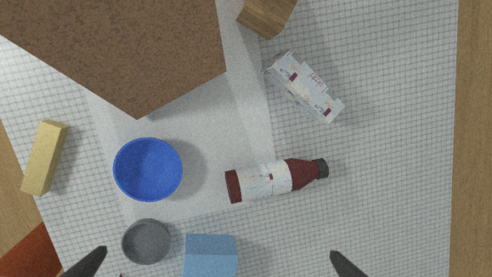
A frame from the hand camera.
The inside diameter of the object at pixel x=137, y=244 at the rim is 68 mm.
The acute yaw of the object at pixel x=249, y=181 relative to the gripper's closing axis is 11°.
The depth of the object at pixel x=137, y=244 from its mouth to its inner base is 14 mm.
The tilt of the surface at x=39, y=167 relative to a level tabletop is 0°.
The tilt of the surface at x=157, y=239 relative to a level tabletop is 0°.
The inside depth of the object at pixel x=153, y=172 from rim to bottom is 28 mm.
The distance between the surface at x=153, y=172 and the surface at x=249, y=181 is 140 mm.
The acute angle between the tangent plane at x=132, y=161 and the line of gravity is 55°.
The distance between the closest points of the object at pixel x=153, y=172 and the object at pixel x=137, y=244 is 41 mm.
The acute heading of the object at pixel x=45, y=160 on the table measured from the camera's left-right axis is 66°.
